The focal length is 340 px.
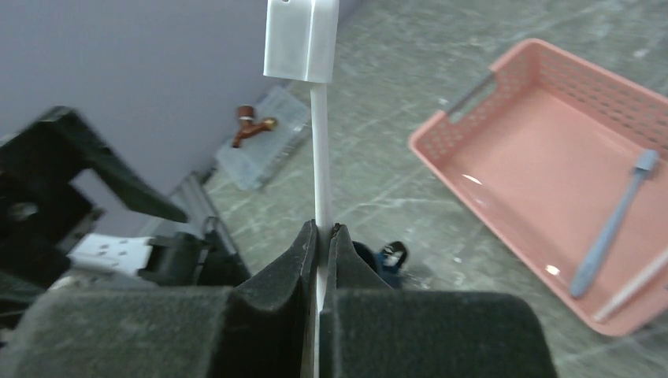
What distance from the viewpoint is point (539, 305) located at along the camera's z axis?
38.2 cm

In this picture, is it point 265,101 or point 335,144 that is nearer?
point 335,144

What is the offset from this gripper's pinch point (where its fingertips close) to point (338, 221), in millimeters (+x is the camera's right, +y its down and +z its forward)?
(3, 37, 408)

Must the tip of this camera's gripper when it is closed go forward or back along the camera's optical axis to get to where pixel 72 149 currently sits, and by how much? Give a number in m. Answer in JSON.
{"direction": "forward", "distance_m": 0.119}

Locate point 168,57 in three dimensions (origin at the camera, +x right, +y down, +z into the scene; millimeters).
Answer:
(-327, -246, 645)

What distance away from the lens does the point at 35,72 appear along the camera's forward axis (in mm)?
550

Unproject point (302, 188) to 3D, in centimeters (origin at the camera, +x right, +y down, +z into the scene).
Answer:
(-6.9, 0.2, 62.5)

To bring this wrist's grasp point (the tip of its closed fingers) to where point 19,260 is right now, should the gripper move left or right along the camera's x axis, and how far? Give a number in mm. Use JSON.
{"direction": "left", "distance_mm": 226}

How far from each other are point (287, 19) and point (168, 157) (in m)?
0.74

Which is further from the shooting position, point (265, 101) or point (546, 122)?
point (265, 101)

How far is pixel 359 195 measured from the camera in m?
0.56

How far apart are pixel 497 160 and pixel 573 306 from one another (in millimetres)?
224

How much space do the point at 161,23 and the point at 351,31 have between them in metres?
0.38

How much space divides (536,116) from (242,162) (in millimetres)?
518

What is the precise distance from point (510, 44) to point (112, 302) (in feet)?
2.08

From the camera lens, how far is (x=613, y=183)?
1.291 feet

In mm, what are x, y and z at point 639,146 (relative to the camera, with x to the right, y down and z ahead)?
(350, -48, 396)

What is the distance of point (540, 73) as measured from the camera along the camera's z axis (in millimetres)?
456

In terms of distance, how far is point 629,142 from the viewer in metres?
0.40

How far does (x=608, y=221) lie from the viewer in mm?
379

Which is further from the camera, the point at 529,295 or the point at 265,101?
the point at 265,101

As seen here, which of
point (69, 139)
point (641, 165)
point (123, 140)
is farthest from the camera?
point (123, 140)

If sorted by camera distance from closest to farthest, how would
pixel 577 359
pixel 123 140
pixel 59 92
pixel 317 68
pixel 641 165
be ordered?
pixel 317 68 < pixel 577 359 < pixel 641 165 < pixel 59 92 < pixel 123 140

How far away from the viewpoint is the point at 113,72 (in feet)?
1.99

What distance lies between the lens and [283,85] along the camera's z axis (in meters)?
0.80

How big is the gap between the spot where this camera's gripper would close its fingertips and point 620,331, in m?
0.28

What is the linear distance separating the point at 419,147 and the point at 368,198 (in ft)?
0.43
